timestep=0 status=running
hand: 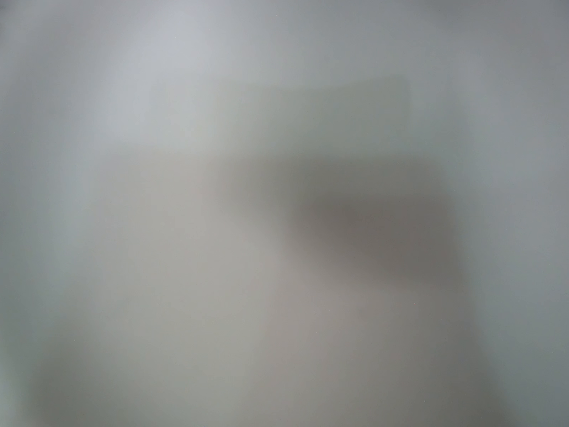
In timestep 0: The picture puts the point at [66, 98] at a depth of 52 mm.
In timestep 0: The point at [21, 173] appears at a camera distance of 49 mm.
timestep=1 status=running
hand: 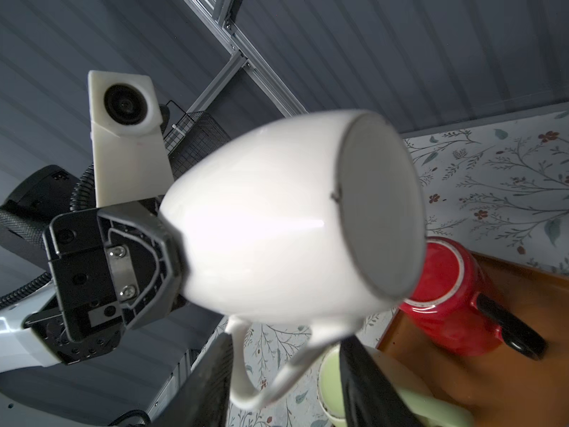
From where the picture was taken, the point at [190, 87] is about 631 mm away.
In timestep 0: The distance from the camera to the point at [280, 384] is 51 mm.
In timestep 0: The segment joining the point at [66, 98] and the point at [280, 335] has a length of 66 mm.
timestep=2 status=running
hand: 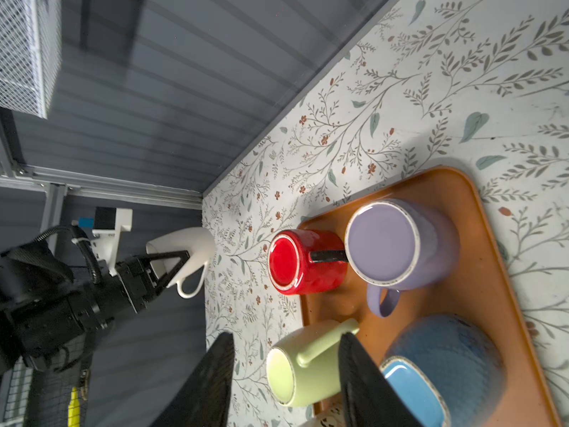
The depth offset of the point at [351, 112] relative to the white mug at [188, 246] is -63 mm.
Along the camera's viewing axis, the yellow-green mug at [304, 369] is 270 mm out.
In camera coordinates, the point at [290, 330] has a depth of 429 mm.
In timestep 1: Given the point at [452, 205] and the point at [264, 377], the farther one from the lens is the point at [264, 377].
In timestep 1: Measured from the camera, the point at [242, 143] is 76 mm away.
